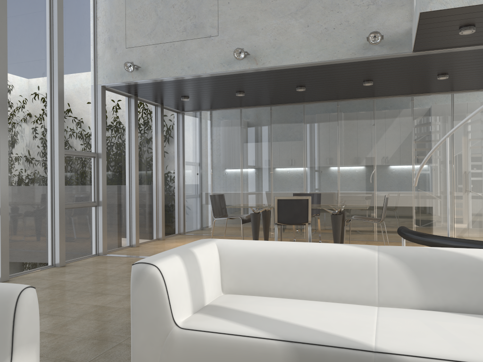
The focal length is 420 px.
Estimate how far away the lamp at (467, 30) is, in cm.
432.2
